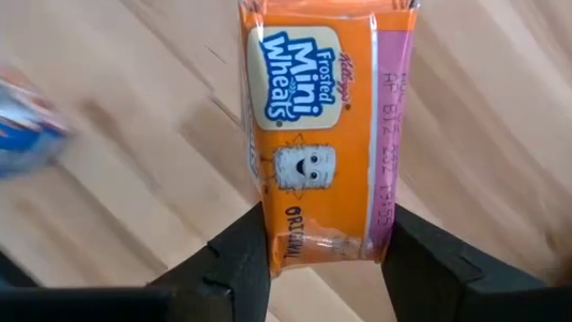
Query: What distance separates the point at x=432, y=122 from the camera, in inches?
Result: 9.9 inches
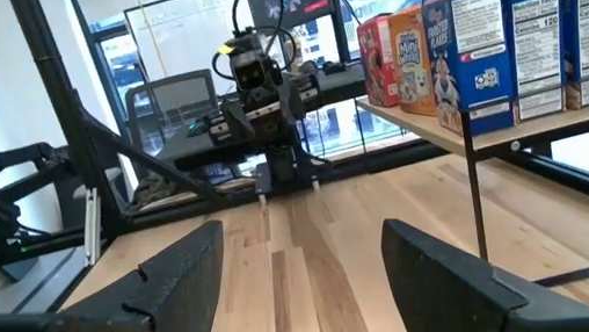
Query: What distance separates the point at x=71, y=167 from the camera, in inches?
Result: 31.6 inches
